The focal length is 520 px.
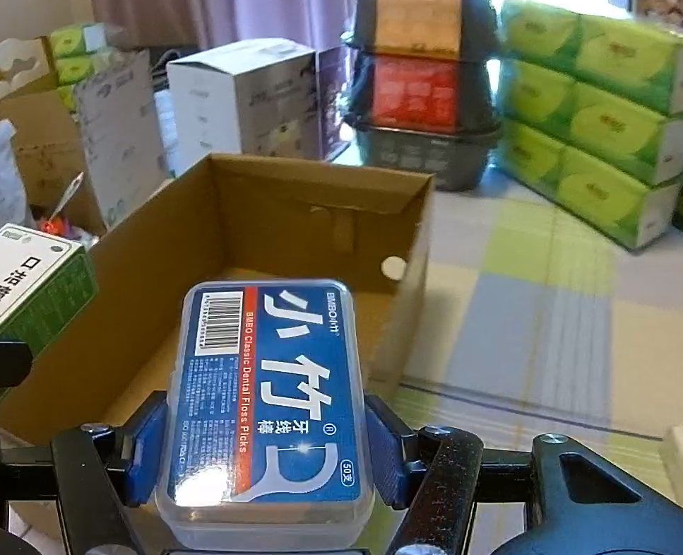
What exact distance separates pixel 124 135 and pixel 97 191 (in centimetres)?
19.1

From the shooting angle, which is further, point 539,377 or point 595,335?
point 595,335

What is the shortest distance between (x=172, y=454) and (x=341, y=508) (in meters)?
0.04

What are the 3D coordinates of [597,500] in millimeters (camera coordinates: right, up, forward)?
(44, -36, 75)

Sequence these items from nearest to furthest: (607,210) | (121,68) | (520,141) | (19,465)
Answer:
(19,465), (607,210), (520,141), (121,68)

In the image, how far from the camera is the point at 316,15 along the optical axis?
4.879ft

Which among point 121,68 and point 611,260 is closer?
point 611,260

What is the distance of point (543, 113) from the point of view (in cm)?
61.8

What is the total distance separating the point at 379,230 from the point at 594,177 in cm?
30.3

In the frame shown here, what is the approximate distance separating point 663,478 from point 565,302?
0.21m

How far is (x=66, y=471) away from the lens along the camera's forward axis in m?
0.07

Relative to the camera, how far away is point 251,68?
53.7 centimetres

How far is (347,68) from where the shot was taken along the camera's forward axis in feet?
2.30

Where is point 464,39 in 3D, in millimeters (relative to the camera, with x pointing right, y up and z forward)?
(150, 273, 559)

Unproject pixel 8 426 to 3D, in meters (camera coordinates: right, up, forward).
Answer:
(-0.205, -0.095, 0.274)

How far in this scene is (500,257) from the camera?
556 millimetres

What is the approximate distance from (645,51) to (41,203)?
1.27 meters

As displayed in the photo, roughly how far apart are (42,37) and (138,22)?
0.46 meters

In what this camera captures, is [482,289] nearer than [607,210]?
Yes

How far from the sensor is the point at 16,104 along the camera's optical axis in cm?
102.7

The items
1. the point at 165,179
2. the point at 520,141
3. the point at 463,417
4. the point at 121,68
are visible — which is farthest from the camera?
the point at 165,179

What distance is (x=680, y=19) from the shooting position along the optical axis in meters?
0.49

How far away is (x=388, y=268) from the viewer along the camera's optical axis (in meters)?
0.49
